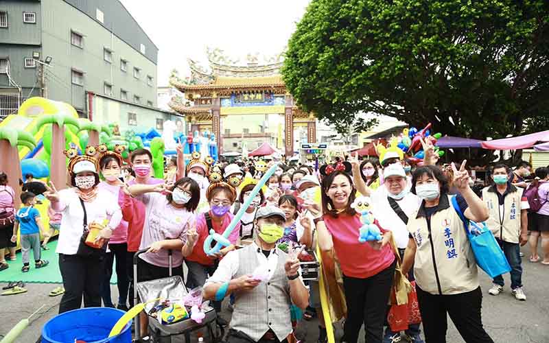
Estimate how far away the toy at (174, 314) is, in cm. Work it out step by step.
Edges: (157, 318), (186, 308)
Physical span: about 23.6 cm
Apparent span = sqrt((186 - 157)^2 + (318 - 308)^2) = 31 px
Focal length: about 370 px
Depth = focal length * physical span / apparent span = 370 * 23.6 / 31 = 281.7 cm
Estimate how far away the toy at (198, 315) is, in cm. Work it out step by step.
Edges: (197, 305), (197, 323)
Physical span: about 13.6 cm
Apparent span = 323 - 305 = 18 px
Depth = focal length * physical span / apparent span = 370 * 13.6 / 18 = 279.6 cm
